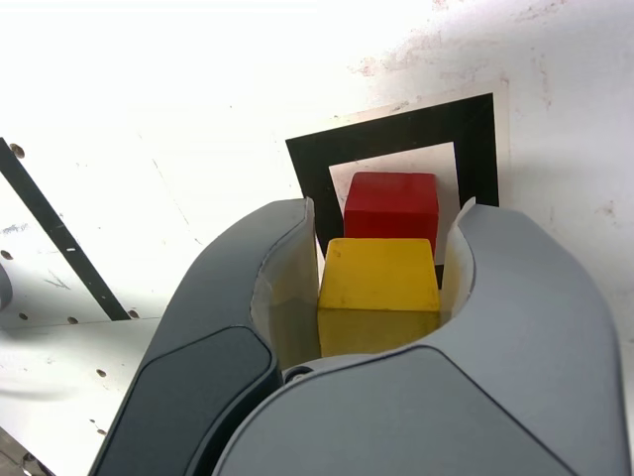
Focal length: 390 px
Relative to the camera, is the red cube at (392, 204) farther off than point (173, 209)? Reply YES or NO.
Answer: NO.
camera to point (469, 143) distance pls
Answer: Approximately 179 mm.
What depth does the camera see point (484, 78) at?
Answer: Approximately 163 mm.
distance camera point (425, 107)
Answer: Approximately 174 mm.
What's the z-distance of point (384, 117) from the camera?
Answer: Approximately 180 mm.
